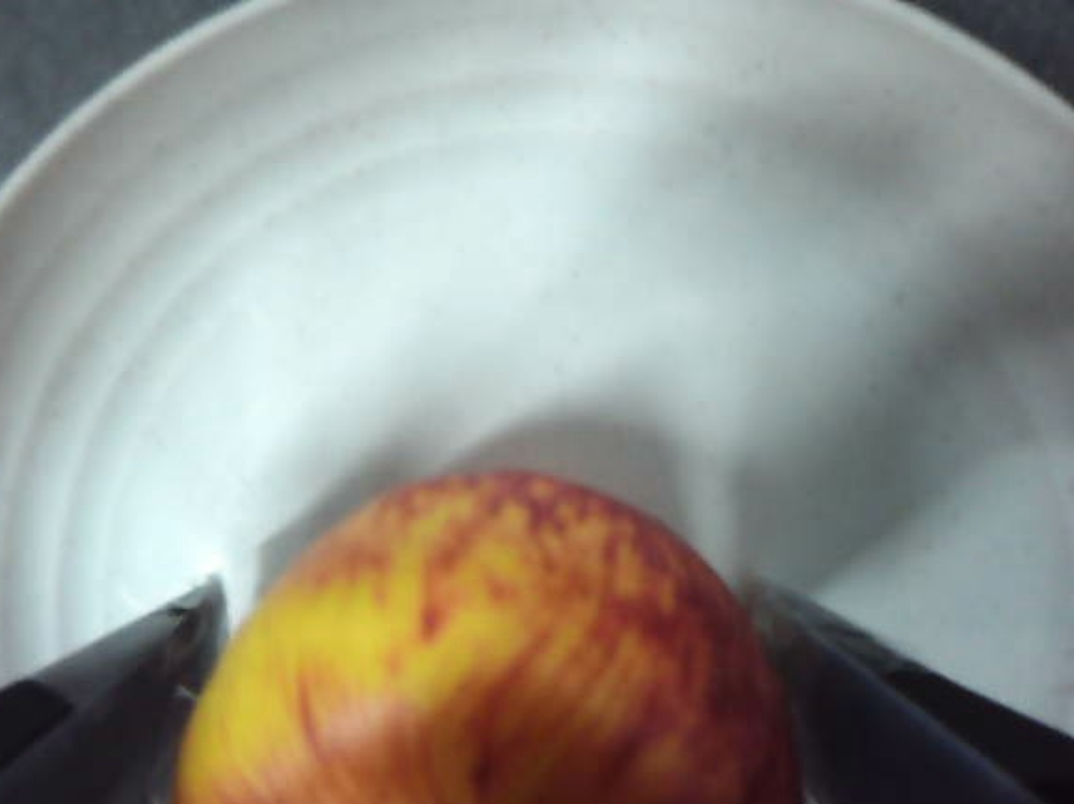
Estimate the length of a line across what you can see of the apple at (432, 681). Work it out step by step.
Real span ≈ 5.8 cm
Edge pixels: (212, 681), (777, 681)
Apparent span = 777 - 212 = 565 px
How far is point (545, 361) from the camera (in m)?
0.130
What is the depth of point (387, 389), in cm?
13.2
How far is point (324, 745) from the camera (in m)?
0.075
